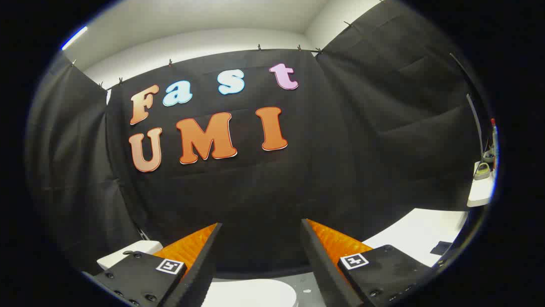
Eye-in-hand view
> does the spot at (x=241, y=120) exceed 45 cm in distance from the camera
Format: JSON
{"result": true}
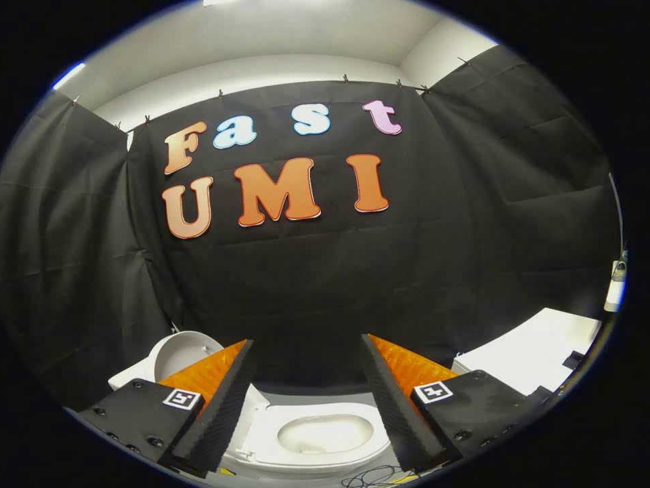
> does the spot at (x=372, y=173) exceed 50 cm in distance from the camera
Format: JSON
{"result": true}
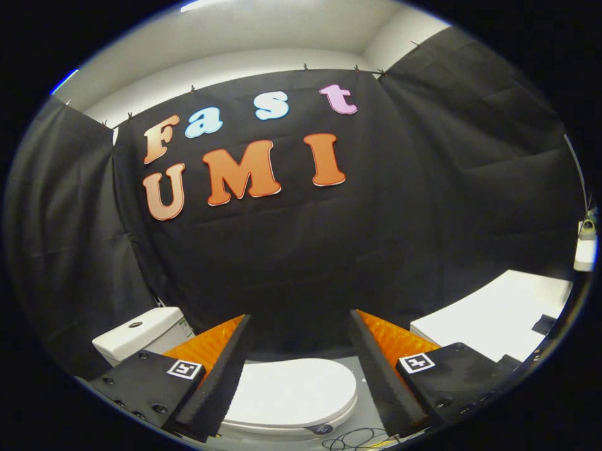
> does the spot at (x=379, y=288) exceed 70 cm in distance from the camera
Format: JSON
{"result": true}
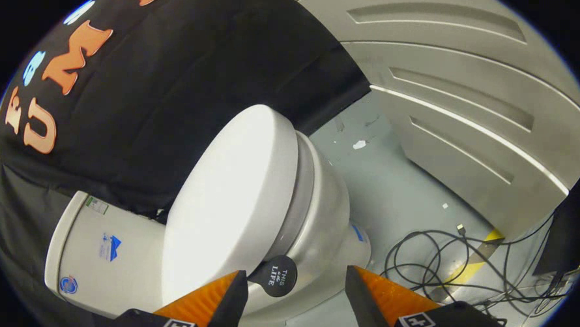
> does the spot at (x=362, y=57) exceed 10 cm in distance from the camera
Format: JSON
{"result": true}
